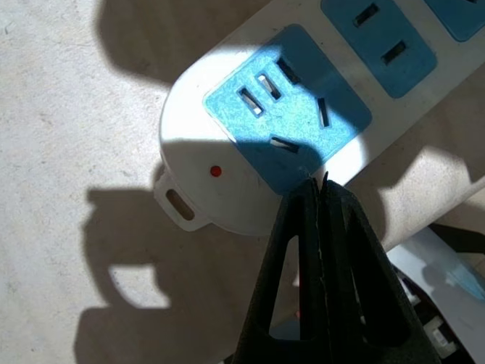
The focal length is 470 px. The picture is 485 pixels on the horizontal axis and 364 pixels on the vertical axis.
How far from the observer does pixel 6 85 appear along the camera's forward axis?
0.16 m

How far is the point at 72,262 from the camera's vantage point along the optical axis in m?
0.16

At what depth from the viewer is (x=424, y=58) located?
144mm

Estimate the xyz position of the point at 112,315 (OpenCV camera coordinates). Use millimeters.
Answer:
(-44, 46, 164)

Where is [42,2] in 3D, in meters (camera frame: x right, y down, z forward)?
(-0.064, -0.057, 0.162)

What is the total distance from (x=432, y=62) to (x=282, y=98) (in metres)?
0.05

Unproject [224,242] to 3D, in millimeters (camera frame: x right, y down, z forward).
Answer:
(-6, 21, 165)

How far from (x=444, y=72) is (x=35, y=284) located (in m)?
0.15

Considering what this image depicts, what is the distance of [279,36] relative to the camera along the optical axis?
144 mm

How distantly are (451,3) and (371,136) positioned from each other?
4.7 centimetres

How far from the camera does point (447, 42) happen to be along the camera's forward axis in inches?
5.70

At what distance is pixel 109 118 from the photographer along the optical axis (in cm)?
16.3

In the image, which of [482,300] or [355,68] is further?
[482,300]

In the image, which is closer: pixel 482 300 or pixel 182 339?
pixel 182 339

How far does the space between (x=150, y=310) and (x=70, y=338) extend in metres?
0.03

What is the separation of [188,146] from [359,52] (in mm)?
59

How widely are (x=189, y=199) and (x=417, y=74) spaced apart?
7.9 cm

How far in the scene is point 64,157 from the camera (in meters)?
0.16

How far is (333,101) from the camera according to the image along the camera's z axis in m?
0.14

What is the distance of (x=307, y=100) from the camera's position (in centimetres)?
14.2

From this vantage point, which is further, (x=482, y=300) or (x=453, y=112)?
(x=482, y=300)
